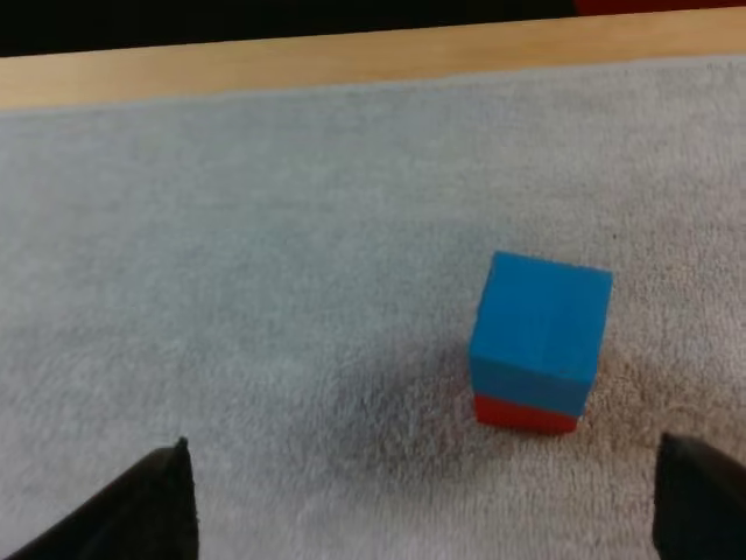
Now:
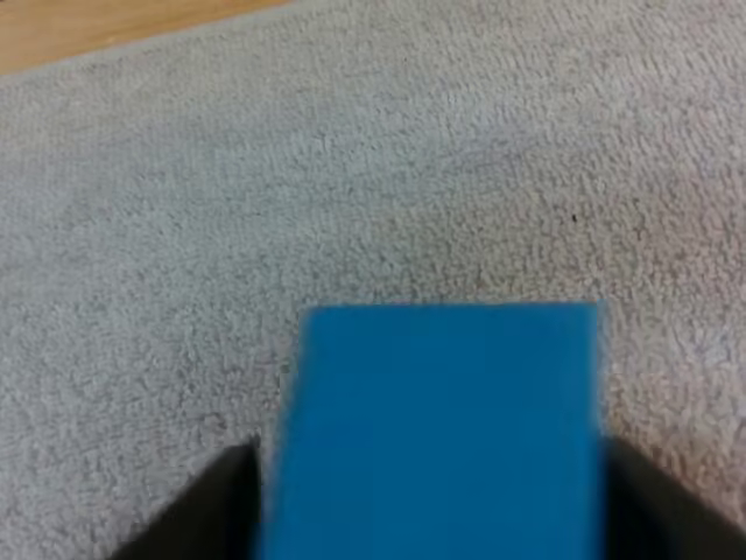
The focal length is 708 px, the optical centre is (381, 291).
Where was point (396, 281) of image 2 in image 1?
hidden
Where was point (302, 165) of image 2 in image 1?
[464, 177]
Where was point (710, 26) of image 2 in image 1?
[728, 136]
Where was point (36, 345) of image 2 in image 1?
[304, 250]
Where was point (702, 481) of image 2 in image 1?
[647, 385]
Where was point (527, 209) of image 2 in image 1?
[588, 226]
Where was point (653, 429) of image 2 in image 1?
[628, 355]
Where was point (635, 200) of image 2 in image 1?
[652, 232]
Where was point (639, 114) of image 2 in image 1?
[668, 183]
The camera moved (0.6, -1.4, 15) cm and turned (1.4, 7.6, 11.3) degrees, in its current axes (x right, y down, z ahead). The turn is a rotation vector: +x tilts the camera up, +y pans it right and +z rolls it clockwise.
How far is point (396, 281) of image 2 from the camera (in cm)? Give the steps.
Match in image 1: hidden, so can't triangulate
Depth: about 18.5 cm
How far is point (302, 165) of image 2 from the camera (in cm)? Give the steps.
Match in image 1: (464, 177)
Lens distortion: small
With the camera's turn undone = (464, 177) rotated by (-1.4, -7.6, -11.3) degrees = (348, 190)
Shift in x = 348 - 302 = 46 px
Pixels from centre = 348 - 381 = -33 px
Depth = (focal length * move right - pixels from centre * move ahead) / shift = (708 * 0.6 - (-33) * 15) / 46 = (424.8 - (-495)) / 46 = 919.8 / 46 = 20.0 cm
